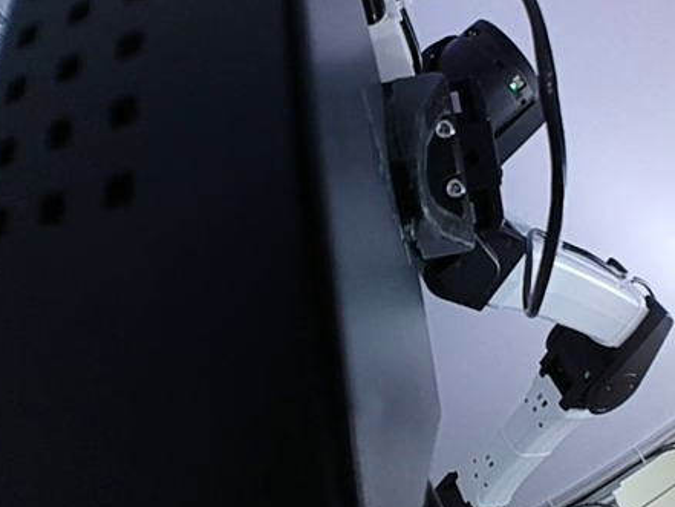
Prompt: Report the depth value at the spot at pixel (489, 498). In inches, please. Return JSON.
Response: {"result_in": 21.0}

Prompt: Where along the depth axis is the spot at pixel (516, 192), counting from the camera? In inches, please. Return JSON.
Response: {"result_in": 29.9}

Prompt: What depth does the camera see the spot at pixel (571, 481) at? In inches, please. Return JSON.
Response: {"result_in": 32.0}

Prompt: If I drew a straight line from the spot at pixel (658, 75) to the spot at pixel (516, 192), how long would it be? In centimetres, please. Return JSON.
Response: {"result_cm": 32.8}

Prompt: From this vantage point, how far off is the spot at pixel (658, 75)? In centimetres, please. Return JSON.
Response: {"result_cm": 71.4}

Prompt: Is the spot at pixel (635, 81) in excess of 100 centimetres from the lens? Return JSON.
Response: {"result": false}

